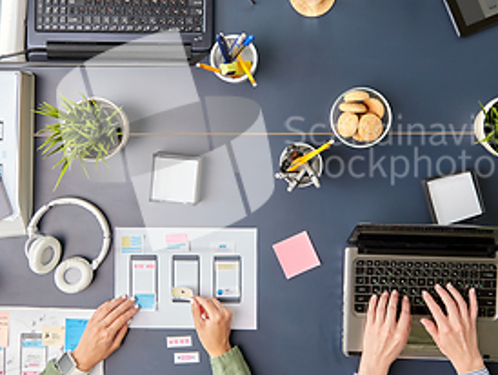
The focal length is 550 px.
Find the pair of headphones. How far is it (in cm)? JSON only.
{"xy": [53, 248], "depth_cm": 113.1}
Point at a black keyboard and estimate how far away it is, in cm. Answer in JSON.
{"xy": [120, 4], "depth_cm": 111.0}
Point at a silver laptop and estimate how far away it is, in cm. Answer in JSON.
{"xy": [426, 270], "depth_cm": 110.0}
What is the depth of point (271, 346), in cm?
113.7
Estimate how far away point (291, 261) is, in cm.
113.6
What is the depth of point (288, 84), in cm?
113.5
